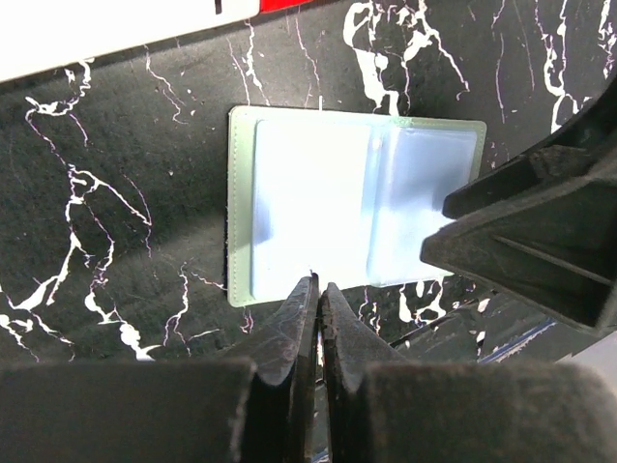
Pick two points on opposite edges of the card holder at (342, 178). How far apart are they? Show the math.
Physical size ≈ 10.1 cm
Opposite edges: (350, 286), (358, 113)
Size in pixels = √((358 - 350)² + (286 - 113)²) = 173 px
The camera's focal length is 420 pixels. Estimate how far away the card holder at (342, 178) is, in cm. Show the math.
Depth = focal length × physical size / size in pixels = 420 × 10.1 / 173 = 24.5 cm
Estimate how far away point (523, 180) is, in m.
0.22
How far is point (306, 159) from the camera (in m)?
0.21
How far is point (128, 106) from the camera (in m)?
0.18
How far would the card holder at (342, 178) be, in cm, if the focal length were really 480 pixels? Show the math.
Depth = focal length × physical size / size in pixels = 480 × 10.1 / 173 = 28.0 cm
